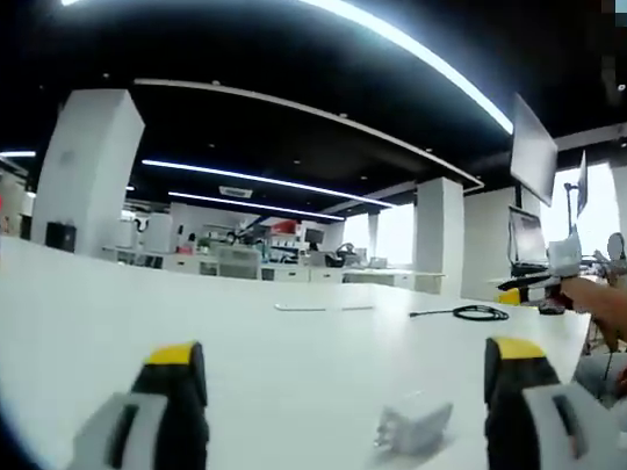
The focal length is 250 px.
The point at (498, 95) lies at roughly 1.916 meters from the camera.
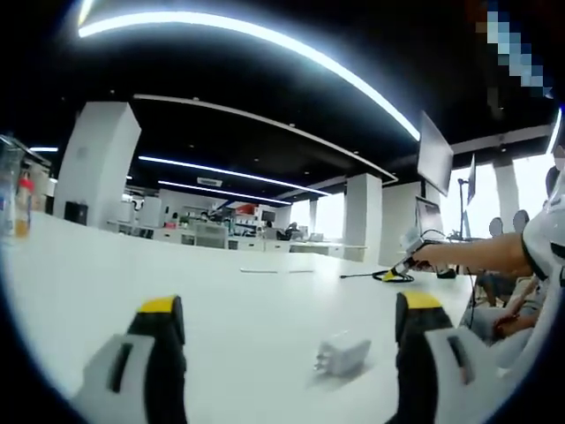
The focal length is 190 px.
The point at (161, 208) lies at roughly 2.117 meters from the camera.
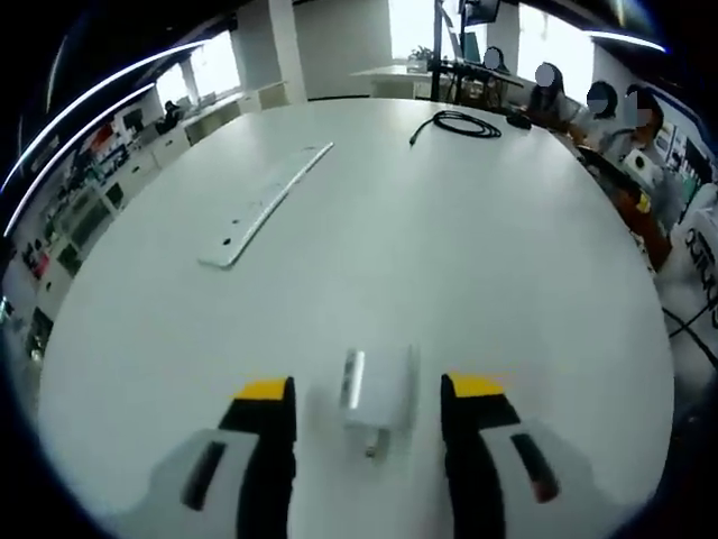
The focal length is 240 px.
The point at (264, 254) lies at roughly 0.219 meters from the camera.
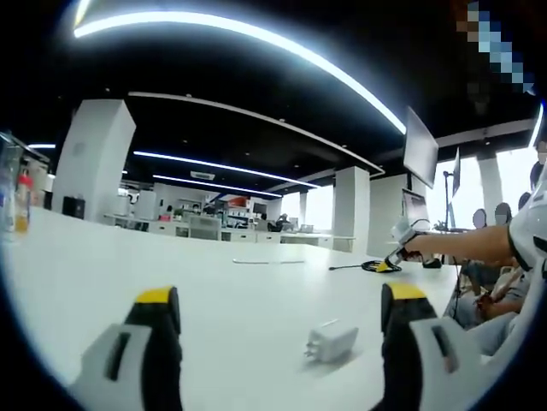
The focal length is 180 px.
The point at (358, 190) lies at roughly 4.658 meters from the camera.
